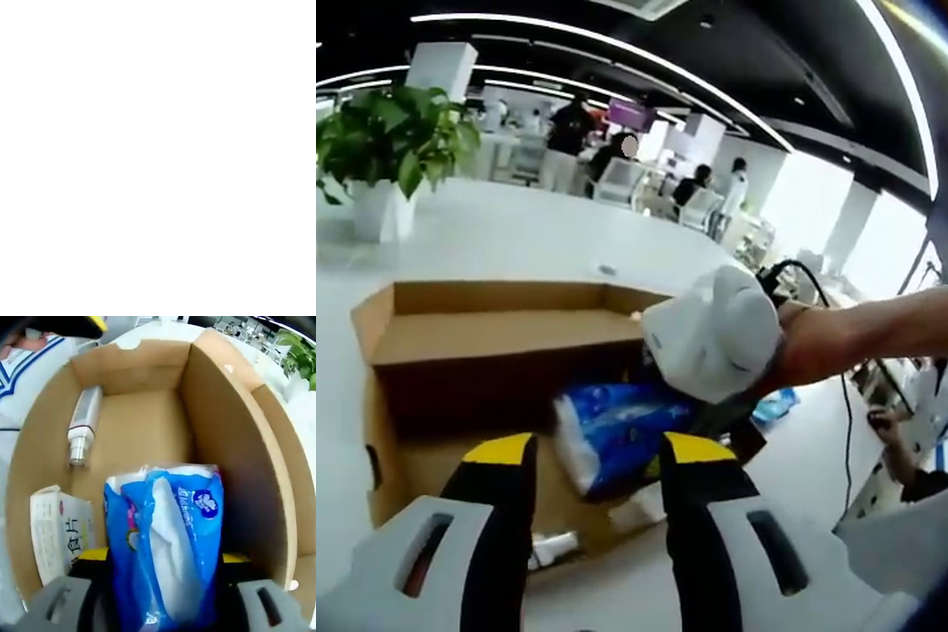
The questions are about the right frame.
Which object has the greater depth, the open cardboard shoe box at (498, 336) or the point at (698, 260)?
The point at (698, 260).

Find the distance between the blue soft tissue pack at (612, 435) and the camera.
21 cm.

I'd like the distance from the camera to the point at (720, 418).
19 cm.

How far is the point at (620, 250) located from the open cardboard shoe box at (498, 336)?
49 cm.

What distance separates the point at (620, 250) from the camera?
67 cm.

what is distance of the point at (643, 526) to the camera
20 cm.

